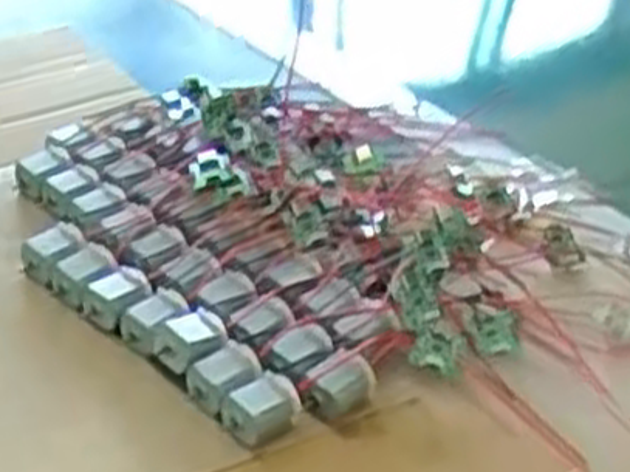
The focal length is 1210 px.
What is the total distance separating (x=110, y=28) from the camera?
2.229ft

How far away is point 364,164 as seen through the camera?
54.4cm

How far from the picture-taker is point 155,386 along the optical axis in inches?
17.41

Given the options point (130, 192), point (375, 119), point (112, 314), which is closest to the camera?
point (112, 314)

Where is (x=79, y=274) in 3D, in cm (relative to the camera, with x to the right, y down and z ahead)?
(-9.2, 1.6, 47.1)

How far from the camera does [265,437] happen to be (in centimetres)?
42.4

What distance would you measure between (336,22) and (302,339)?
122.3 centimetres

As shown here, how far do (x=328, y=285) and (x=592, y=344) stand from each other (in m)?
0.106

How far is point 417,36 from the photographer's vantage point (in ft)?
5.554

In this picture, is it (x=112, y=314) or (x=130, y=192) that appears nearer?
(x=112, y=314)

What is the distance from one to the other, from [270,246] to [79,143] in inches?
4.46

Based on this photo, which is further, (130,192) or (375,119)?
(375,119)

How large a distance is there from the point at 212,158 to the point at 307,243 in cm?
6.1

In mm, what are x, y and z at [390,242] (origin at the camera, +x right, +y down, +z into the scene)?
(30, 2, 501)

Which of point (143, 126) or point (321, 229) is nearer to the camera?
point (321, 229)

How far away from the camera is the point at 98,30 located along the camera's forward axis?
68.5 centimetres

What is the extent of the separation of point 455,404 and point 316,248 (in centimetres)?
8.4

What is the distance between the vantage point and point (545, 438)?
45.6 centimetres

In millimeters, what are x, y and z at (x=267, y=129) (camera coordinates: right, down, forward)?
(-23, -51, 575)

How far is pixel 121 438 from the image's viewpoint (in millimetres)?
422

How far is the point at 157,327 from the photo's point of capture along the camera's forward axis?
1.474 ft

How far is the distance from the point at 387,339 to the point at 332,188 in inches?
3.66

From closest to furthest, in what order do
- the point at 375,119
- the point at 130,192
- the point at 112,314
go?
1. the point at 112,314
2. the point at 130,192
3. the point at 375,119
